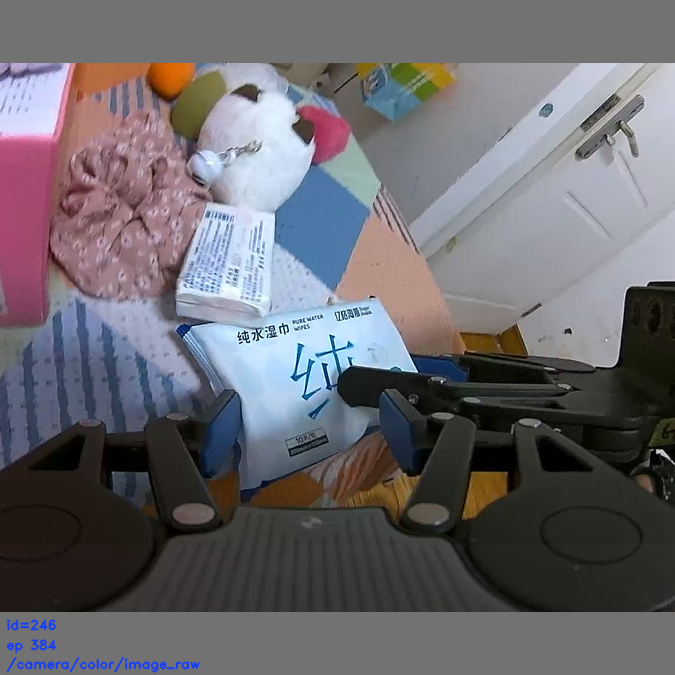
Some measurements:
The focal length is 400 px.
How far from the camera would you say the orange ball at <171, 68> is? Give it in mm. It's roughly 249 mm from the lens.
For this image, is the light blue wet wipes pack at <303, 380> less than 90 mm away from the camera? Nope.
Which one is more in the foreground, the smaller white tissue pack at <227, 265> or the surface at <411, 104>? The smaller white tissue pack at <227, 265>, it seems.
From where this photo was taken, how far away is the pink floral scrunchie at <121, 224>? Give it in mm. Looks like 167 mm.
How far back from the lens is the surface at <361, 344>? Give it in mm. The camera is 213 mm from the surface at <361, 344>.
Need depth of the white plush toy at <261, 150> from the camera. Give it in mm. The white plush toy at <261, 150> sits about 210 mm away.
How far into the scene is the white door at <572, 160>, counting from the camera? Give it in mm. 730 mm from the camera.
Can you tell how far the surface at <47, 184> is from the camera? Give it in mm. The depth is 84 mm.
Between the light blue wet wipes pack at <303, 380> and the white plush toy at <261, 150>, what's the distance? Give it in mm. Roughly 132 mm.
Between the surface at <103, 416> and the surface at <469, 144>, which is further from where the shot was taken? I'd go with the surface at <469, 144>.
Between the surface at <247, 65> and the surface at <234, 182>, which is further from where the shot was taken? The surface at <247, 65> lies farther out.
